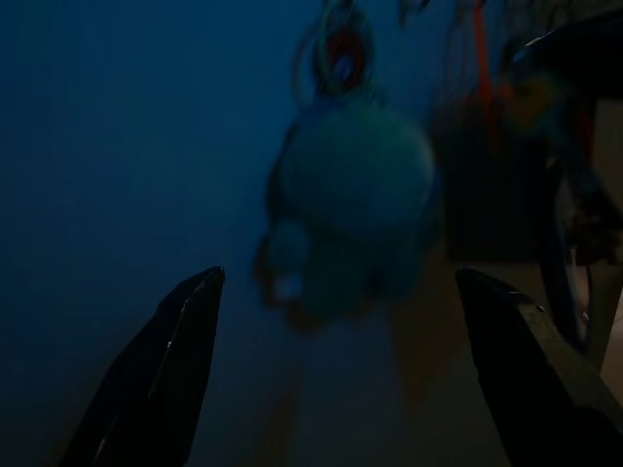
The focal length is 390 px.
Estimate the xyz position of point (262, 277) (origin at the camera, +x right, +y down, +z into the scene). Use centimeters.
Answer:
(-2.1, 1.8, 16.8)

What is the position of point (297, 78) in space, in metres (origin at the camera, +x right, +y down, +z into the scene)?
(-0.006, -0.067, 0.165)

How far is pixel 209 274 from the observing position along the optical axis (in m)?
0.10

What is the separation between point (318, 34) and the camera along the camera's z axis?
6.59 inches

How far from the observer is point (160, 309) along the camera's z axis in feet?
0.28

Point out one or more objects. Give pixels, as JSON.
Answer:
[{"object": "plush", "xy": [355, 204]}]

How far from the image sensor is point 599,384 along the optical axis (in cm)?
6.5

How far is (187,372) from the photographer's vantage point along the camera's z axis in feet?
0.27

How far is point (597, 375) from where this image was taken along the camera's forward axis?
0.07 m

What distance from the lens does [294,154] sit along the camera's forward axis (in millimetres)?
153

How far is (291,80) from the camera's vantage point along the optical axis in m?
0.16
